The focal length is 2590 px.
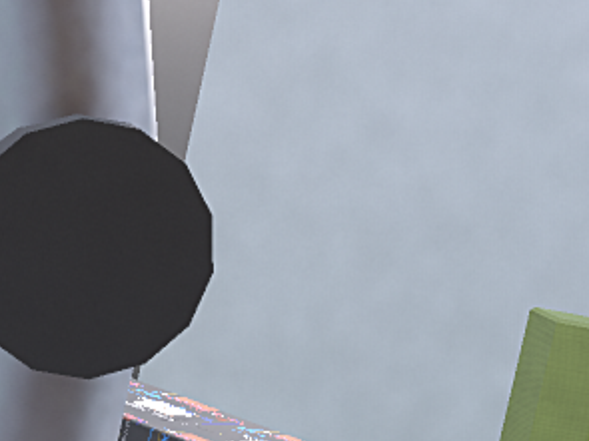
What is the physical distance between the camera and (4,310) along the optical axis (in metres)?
0.934

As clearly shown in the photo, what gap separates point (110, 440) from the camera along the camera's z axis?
982mm

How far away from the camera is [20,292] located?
3.066ft

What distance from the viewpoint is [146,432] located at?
1.241m

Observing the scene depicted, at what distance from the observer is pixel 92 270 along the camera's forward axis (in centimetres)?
93.9

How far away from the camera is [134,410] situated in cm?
127.7

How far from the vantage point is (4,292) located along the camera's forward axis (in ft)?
3.062

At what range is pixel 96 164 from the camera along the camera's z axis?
93.4cm
